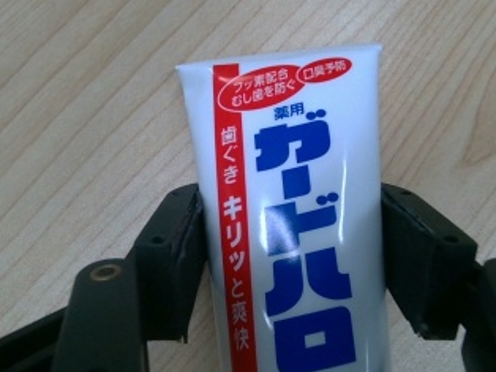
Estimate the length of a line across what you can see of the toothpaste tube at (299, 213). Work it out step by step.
Real size ≈ 4.0 cm
Endpoints: (205, 216), (379, 211)
Size in pixels = sqrt((379 - 205)^2 + (216 - 211)^2) = 174 px
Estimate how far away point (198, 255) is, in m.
0.082
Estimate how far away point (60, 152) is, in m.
0.113
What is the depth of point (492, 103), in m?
0.111
